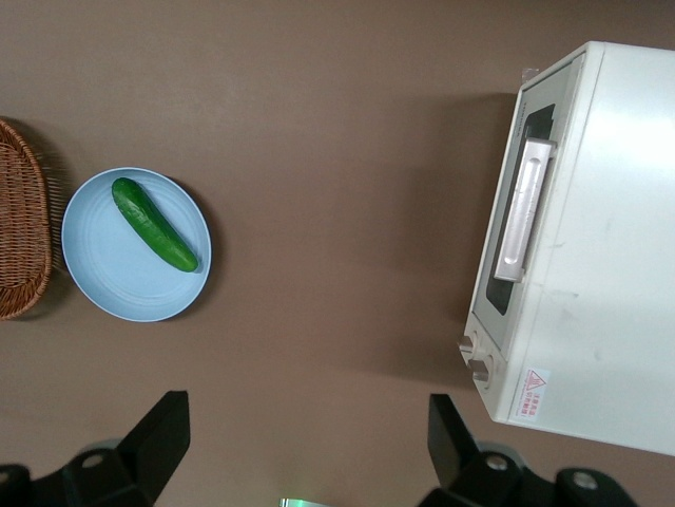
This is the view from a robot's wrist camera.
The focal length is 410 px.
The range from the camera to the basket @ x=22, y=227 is sixty-one centimetres.
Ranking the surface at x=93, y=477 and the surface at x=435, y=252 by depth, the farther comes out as the surface at x=435, y=252.
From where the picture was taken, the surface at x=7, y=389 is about sixty-eight centimetres away.
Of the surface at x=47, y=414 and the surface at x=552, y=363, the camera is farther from the surface at x=47, y=414.
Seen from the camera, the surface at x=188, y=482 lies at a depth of sixty-eight centimetres.
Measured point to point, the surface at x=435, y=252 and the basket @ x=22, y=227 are sixty-two centimetres apart.
